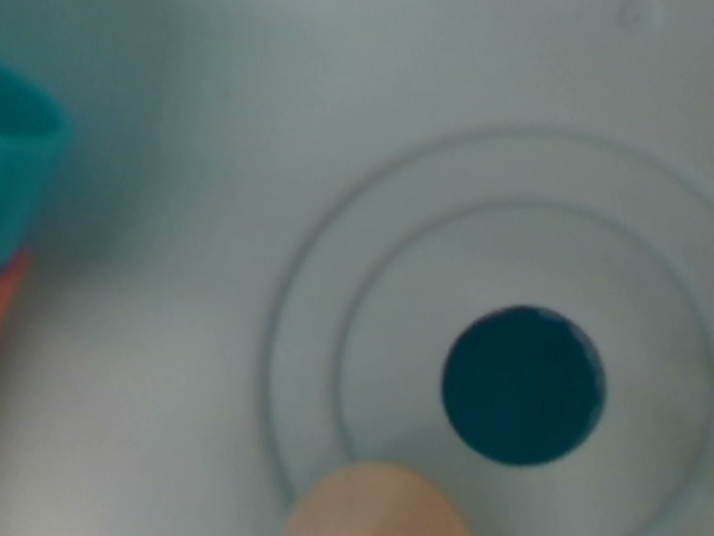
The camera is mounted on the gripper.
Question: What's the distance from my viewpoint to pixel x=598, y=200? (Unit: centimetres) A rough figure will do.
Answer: It's about 18 centimetres away.

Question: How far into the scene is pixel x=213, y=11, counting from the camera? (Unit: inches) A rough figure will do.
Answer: Approximately 7 inches.

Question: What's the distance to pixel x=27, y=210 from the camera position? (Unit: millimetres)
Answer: About 156 millimetres.

